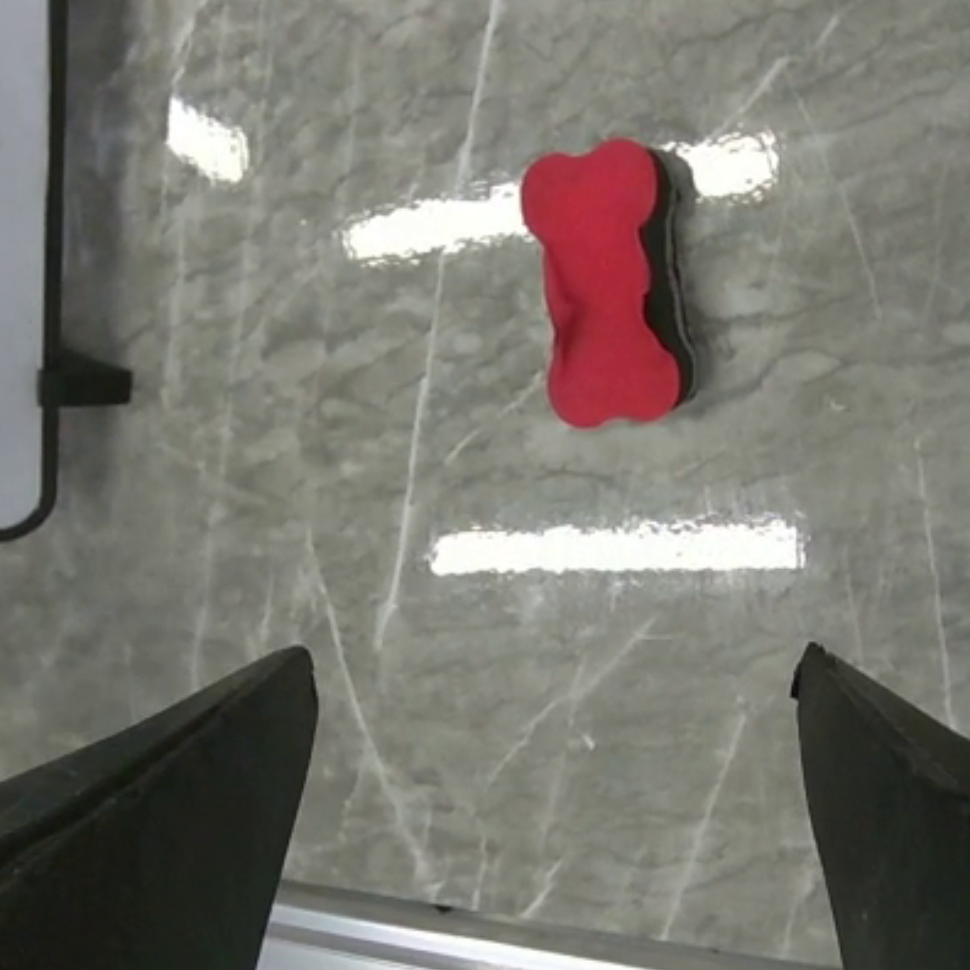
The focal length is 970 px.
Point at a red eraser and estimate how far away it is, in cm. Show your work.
Location: (601, 204)
Endpoints: (593, 149), (623, 417)
Apparent span = sqrt((623 - 593)^2 + (417 - 149)^2) = 270 px
Actual span: about 6.9 cm
Depth = focal length * actual span / apparent span = 970 * 6.9 / 270 = 24.8 cm
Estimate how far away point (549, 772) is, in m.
0.329
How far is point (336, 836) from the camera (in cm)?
37.8
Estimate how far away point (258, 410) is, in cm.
33.6
